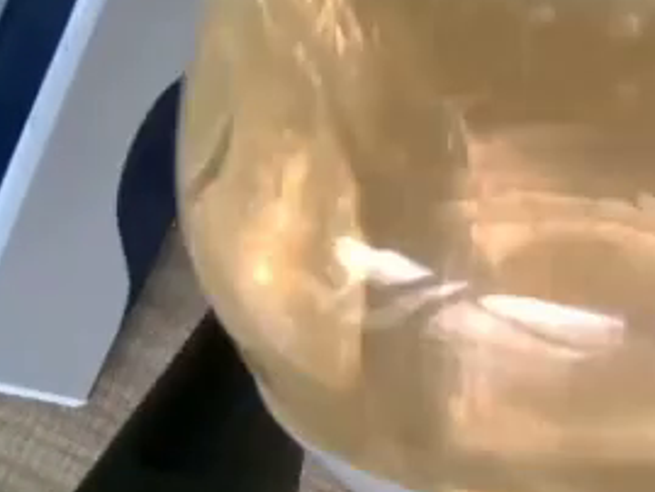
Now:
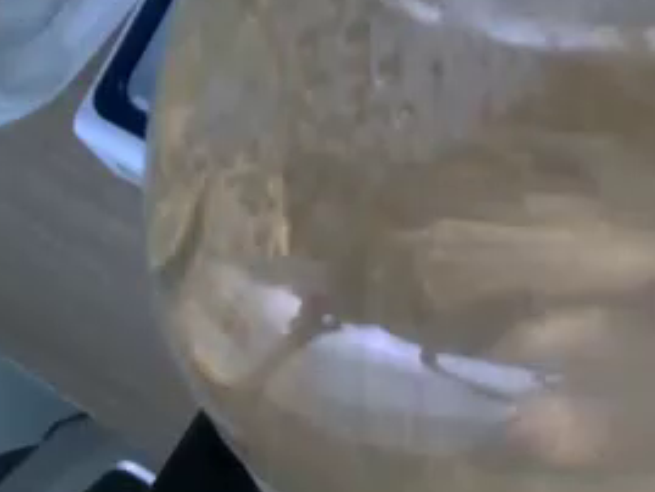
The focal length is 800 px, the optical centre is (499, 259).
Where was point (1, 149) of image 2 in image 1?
out of view
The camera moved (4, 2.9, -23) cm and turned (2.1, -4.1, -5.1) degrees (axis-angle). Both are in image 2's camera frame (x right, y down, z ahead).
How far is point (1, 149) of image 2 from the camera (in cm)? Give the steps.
Same point in image 1: out of view, so can't triangulate
Depth ≈ 42.4 cm
